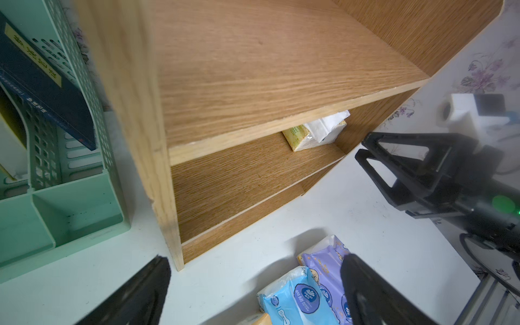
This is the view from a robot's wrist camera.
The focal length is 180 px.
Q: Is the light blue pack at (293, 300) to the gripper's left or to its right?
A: The answer is right.
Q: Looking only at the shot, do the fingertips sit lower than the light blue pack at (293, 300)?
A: No.
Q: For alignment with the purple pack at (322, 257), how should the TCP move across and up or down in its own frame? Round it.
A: Go 13 centimeters right and 23 centimeters down.
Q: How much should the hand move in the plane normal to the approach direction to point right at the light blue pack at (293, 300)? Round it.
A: Go 6 centimeters right and 25 centimeters down.
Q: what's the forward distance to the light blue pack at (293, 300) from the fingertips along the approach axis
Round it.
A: Roughly 11 centimeters ahead of the tips.
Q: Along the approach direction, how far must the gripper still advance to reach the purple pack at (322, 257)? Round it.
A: Around 17 centimeters to go.
